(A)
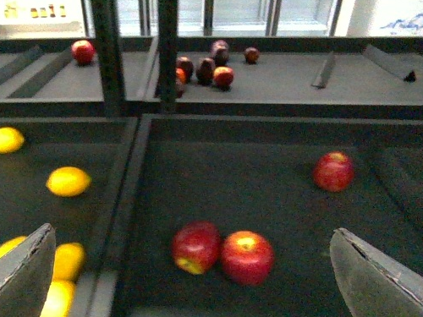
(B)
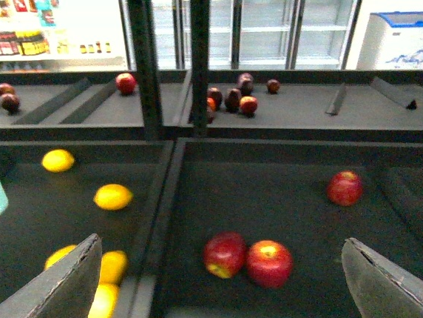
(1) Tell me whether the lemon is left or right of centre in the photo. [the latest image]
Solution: Left
